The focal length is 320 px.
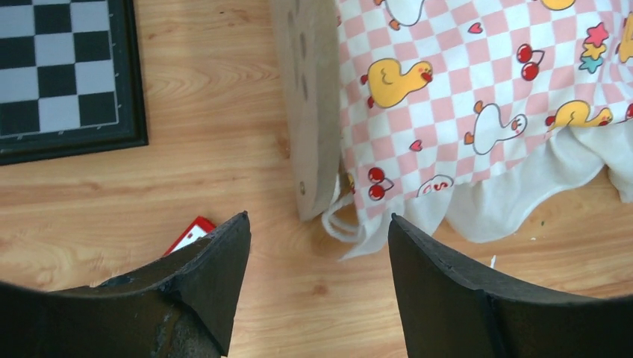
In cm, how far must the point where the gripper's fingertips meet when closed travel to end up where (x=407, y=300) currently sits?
5.3

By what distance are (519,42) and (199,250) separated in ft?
0.809

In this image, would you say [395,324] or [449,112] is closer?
[449,112]

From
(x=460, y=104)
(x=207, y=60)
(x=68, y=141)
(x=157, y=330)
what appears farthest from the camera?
(x=207, y=60)

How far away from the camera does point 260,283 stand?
1.152 ft

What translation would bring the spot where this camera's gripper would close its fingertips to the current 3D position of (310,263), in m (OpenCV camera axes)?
(-0.012, 0.074, 0.213)

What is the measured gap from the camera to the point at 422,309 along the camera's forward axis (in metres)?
0.099

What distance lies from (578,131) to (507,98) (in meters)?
0.089

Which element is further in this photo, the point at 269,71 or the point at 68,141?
the point at 269,71

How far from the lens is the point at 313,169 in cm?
19.9

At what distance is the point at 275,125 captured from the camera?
0.388m

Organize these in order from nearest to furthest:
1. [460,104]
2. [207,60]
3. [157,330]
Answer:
1. [157,330]
2. [460,104]
3. [207,60]

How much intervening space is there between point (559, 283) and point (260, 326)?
1.201 ft

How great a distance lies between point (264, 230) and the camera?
0.363 metres

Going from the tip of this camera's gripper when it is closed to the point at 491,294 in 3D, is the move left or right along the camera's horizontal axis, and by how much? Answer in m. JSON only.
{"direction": "right", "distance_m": 0.035}

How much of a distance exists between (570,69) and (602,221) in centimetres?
30.5

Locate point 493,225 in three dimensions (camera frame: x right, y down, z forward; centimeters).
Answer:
(15.7, 4.0, 29.4)

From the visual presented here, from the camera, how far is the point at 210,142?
37.4 centimetres

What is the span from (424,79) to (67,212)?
37.6 cm

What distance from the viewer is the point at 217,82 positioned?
1.277ft

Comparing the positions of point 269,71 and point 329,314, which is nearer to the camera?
point 329,314

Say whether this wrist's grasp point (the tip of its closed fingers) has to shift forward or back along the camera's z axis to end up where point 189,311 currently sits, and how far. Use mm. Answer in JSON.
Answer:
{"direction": "back", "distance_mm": 71}

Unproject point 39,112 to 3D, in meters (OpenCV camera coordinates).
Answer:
(-0.282, -0.070, 0.318)

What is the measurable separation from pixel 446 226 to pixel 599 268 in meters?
0.210

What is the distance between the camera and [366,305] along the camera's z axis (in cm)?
36.1

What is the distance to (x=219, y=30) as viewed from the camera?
0.403 metres

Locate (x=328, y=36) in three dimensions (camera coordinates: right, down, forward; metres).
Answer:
(0.003, -0.066, 0.146)
